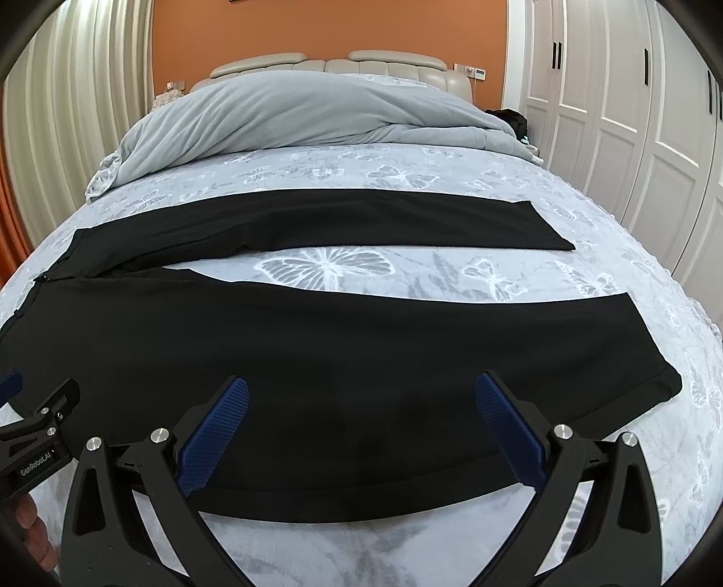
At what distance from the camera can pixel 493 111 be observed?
1526 mm

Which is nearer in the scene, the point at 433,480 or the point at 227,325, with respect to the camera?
the point at 433,480

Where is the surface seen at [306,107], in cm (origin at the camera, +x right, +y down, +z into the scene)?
(-15.3, -54.2, 66.8)

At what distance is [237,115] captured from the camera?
2.086 ft

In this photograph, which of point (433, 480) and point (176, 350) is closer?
point (433, 480)

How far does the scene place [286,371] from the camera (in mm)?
170

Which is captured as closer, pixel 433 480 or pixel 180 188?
pixel 433 480

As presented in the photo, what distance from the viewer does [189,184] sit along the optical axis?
536 mm

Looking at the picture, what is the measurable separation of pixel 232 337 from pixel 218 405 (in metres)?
0.108

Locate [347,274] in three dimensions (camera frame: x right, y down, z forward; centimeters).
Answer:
(-1.1, -1.9, 26.8)

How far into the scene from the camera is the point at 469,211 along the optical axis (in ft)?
1.248

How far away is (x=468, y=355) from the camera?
0.183 metres

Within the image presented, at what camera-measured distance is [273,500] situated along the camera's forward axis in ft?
0.368

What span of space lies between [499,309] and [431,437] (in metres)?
0.130

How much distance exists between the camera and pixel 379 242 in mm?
310

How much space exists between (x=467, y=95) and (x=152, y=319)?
73.99 inches

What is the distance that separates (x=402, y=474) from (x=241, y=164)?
74.6 cm

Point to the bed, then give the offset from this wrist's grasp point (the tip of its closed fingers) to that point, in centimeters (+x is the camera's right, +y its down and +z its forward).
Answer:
(406, 172), offset (9.8, -29.3, 41.3)
